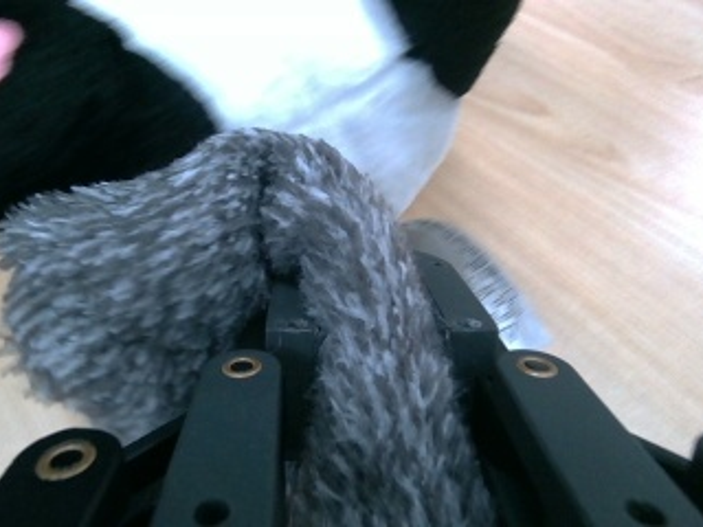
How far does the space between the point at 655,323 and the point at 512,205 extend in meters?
0.07

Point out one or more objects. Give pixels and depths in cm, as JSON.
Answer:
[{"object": "fuzzy grey cloth", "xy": [187, 273], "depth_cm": 9.1}]

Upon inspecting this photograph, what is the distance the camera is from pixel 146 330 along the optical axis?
0.09 m

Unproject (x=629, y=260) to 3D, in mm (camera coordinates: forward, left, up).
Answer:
(188, -106, 1)

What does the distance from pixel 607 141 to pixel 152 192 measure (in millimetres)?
196

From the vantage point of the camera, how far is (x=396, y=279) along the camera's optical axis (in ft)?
0.26

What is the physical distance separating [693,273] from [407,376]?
165 mm

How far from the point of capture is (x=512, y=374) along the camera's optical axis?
71mm

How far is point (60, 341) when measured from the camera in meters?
0.09

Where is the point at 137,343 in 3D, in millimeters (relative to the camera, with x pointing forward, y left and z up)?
(92, 42, -16)

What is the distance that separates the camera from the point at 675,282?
0.18 m

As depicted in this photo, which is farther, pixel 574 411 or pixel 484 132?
pixel 484 132

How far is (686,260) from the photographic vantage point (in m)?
0.19

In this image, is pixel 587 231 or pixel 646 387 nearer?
pixel 646 387

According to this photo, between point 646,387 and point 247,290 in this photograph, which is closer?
point 247,290

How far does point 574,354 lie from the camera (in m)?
0.17

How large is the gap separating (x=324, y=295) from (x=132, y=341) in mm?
41

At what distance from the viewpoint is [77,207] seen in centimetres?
9.8
